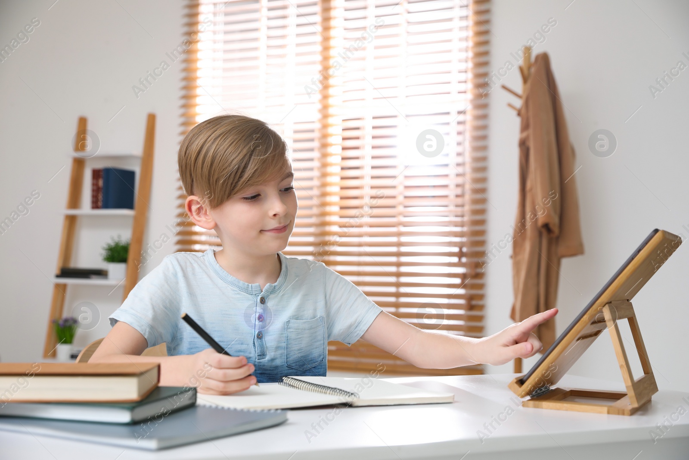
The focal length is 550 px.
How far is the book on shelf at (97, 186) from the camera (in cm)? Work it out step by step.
Edge pixels: (97, 168), (96, 209)
True span ≈ 22.3 cm
Span in the image = sqrt((97 - 96)^2 + (209 - 168)^2) = 41 px
Depth = focal length * true span / span in the image = 550 * 22.3 / 41 = 299.1 cm
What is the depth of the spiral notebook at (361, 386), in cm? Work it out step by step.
Edge pixels: (197, 402), (452, 394)
True span ≈ 34.6 cm
Span in the image = sqrt((452 - 197)^2 + (402 - 394)^2) = 255 px
Depth = focal length * true span / span in the image = 550 * 34.6 / 255 = 74.6 cm
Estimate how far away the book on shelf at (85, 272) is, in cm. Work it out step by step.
Edge pixels: (59, 272), (107, 274)
True span ≈ 25.8 cm
Span in the image = sqrt((107 - 59)^2 + (274 - 272)^2) = 48 px
Depth = focal length * true span / span in the image = 550 * 25.8 / 48 = 295.6 cm
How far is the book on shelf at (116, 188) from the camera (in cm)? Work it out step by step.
Edge pixels: (118, 168), (118, 208)
True span ≈ 21.7 cm
Span in the image = 208 - 168 = 40 px
Depth = focal length * true span / span in the image = 550 * 21.7 / 40 = 298.4 cm
